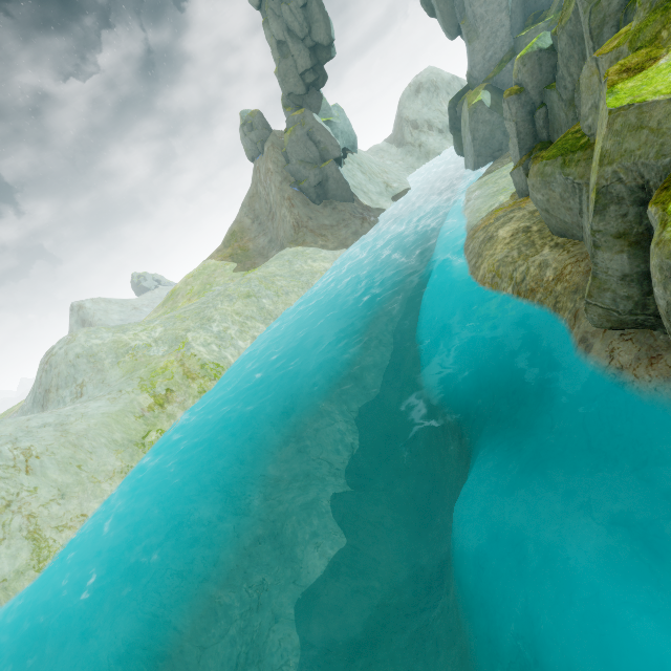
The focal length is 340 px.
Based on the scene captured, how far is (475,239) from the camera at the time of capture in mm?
16531

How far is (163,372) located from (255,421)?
25.7 ft

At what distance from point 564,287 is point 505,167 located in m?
20.0

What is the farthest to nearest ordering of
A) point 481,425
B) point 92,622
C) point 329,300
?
point 329,300 > point 92,622 > point 481,425

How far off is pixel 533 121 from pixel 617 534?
16886 mm

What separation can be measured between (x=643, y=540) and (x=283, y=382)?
19.4 meters

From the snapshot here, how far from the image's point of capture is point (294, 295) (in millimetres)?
29766

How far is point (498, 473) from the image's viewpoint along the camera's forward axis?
9164 millimetres

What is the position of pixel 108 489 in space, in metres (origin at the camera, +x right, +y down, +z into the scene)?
(-12.00, 8.12, 17.73)

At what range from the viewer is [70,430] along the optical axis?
62.8 ft

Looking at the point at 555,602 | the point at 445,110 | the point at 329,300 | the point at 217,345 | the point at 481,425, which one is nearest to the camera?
the point at 555,602

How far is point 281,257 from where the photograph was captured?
114 feet

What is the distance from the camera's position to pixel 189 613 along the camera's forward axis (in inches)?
549

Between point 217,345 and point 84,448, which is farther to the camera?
point 217,345

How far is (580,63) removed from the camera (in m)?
11.8

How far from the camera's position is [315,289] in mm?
30125

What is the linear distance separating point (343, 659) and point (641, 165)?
16.4 meters

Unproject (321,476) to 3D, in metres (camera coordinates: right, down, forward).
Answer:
(-0.78, 7.82, 18.59)

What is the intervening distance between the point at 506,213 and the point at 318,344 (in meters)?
14.5

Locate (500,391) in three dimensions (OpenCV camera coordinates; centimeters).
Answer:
(584, 199, 1188)

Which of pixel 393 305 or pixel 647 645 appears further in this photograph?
pixel 393 305

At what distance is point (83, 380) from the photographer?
24.9 metres

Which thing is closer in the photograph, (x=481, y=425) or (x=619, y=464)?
(x=619, y=464)
